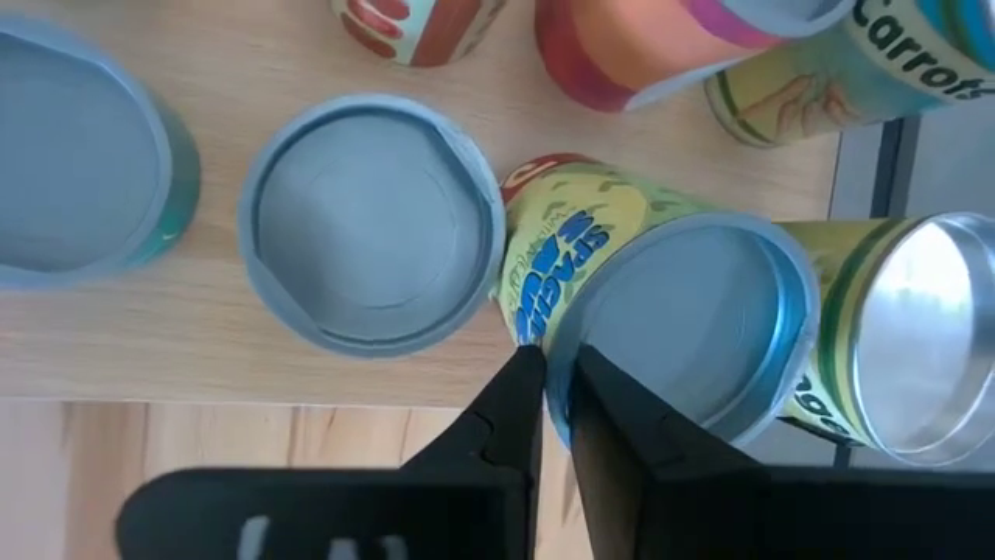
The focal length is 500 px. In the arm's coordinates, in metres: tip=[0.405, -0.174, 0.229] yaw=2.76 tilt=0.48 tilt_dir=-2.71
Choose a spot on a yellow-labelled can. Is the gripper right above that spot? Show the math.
Yellow-labelled can: at (683, 336)
Spot straight below the gripper: (447, 326)
Offset right in the image ≈ 0.036 m
Offset up in the image ≈ 0.006 m
Image right, in the arm's axes = (cos(yaw), sin(yaw)) = (cos(2.76), sin(2.76)) = (-0.928, 0.372)
Image up, in the arm's axes = (-sin(yaw), cos(yaw)) = (-0.372, -0.928)
Move = offset right * image right + offset up * image up = 0.036 * (-0.928, 0.372) + 0.006 * (-0.372, -0.928) = (-0.036, 0.008) m
Target = tip + move = (0.405, -0.174) + (-0.036, 0.008) = (0.369, -0.166) m
Distance to move = sqrt((-0.036)^2 + 0.008^2) = 0.037 m
Lined up (within 0.02 m)? 0.037 >= 0.02, so no
